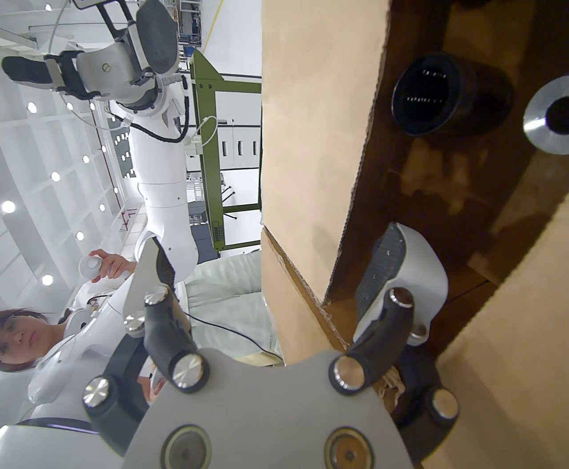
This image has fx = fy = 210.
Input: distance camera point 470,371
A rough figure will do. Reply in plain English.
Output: The range from the camera to point 470,371 is 6 centimetres.
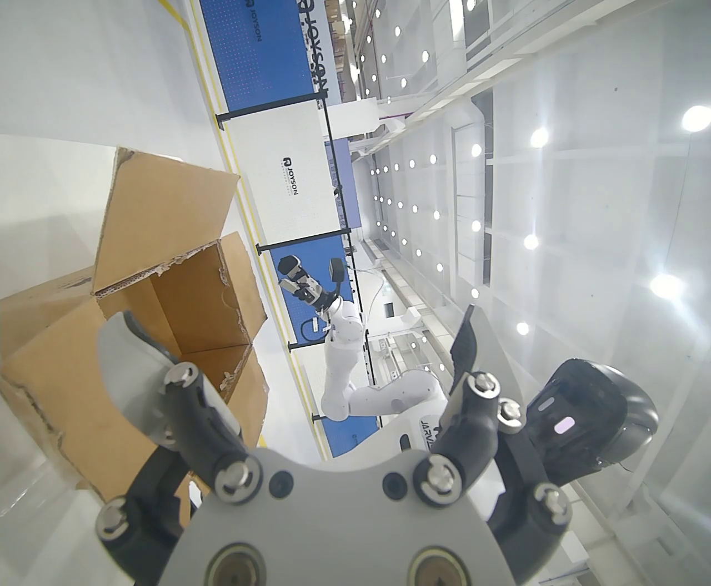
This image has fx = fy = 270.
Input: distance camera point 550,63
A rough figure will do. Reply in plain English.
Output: The range from the camera to point 550,63 is 407 centimetres.
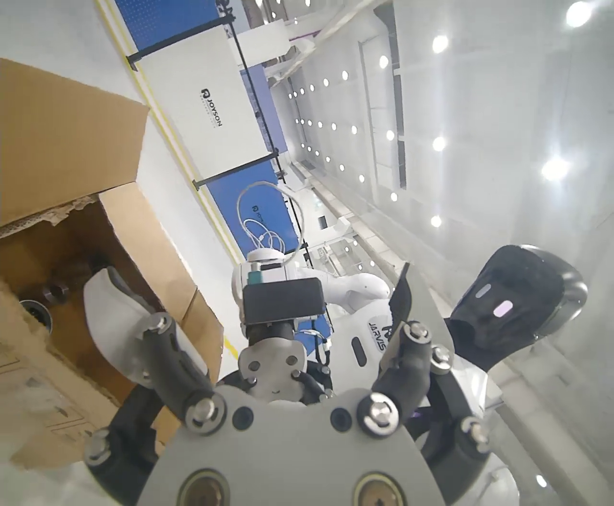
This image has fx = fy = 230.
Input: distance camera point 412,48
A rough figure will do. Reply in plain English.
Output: The range from the camera to point 412,48 is 462 centimetres.
